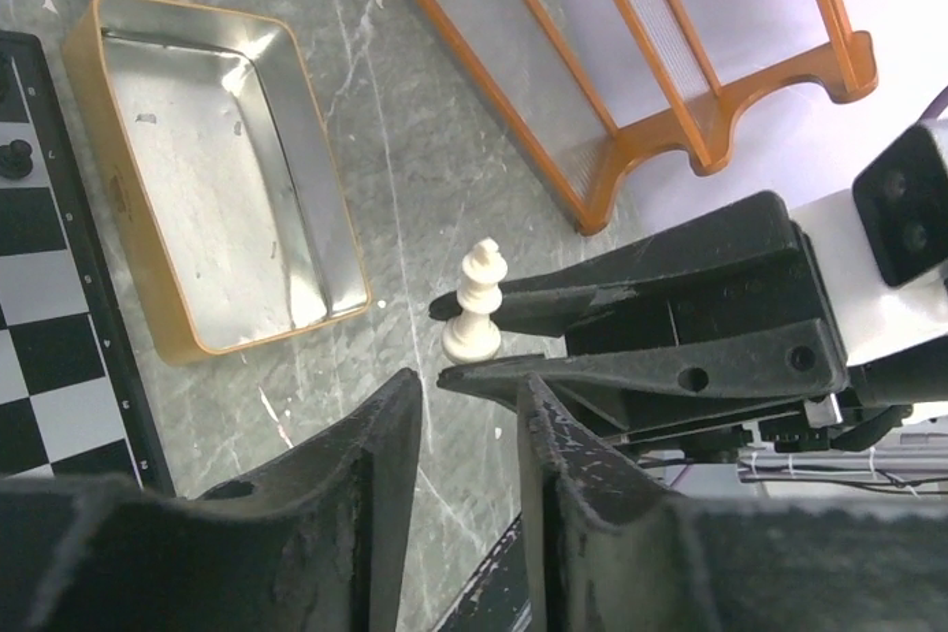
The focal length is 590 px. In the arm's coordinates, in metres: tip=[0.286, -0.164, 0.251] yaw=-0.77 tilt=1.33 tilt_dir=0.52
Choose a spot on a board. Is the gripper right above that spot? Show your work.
Board: pixel (32, 409)
Going straight down, the gripper lands at: (144, 433)
Gap right in the image ≈ -0.048 m
Gap up in the image ≈ 0.006 m
Image right, in the arm's axes = (cos(yaw), sin(yaw)) = (cos(-0.77), sin(-0.77)) = (0.718, -0.696)
Image up, in the arm's axes = (-sin(yaw), cos(yaw)) = (0.696, 0.718)
Move = gap right × image right + gap up × image up = -0.048 × (0.718, -0.696) + 0.006 × (0.696, 0.718) = (-0.030, 0.038) m
New position = tip + move = (0.286, -0.164) + (-0.030, 0.038) = (0.256, -0.126) m
Length of the move = √((-0.030)² + 0.038²) = 0.048 m
Lined up (within 0.02 m)? 0.048 ≥ 0.02, so no
